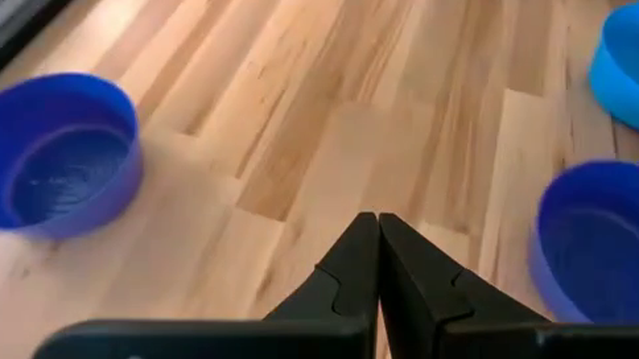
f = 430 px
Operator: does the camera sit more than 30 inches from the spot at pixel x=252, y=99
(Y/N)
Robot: N
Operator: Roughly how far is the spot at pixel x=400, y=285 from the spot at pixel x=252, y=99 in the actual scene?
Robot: They're about 11.5 inches apart.
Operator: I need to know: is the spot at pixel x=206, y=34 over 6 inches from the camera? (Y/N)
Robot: Y
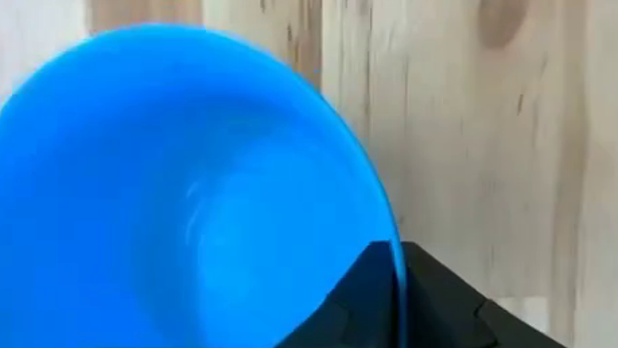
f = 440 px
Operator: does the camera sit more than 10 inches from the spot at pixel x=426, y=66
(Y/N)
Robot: N
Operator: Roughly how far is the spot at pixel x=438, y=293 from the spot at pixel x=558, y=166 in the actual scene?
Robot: They're about 4.1 inches apart.
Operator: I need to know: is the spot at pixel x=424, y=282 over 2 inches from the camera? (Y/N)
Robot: Y
